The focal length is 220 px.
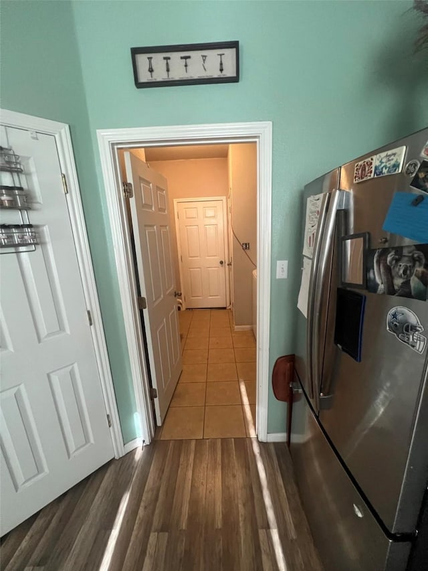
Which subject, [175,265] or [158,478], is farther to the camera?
[175,265]

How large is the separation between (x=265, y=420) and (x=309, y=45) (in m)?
2.19

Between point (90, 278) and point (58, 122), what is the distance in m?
0.79

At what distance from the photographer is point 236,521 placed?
117 centimetres

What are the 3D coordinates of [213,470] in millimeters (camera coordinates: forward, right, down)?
(1438, -2, 1204)

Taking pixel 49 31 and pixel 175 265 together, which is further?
pixel 175 265

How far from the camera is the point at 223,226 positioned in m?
4.17

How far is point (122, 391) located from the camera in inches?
59.4

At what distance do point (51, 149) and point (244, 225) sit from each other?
2495 millimetres

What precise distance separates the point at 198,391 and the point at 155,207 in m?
1.73

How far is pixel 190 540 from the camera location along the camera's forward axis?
111 centimetres

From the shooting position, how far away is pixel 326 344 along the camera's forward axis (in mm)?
864

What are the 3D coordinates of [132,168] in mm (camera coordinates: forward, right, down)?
(1371, -506, -728)

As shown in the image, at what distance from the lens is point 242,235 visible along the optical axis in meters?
3.28

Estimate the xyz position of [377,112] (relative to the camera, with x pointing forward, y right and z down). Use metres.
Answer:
(1.14, 0.85, -0.89)

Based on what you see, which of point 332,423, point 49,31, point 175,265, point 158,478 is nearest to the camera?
point 332,423

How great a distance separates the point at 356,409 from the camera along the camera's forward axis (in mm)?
729

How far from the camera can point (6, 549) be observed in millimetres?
1106

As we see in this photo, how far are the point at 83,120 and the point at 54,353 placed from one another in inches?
49.4

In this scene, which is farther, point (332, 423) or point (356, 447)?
point (332, 423)

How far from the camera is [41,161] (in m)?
1.08

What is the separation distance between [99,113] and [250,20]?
2.87 feet

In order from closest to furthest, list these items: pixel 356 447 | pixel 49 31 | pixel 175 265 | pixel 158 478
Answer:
pixel 356 447
pixel 49 31
pixel 158 478
pixel 175 265
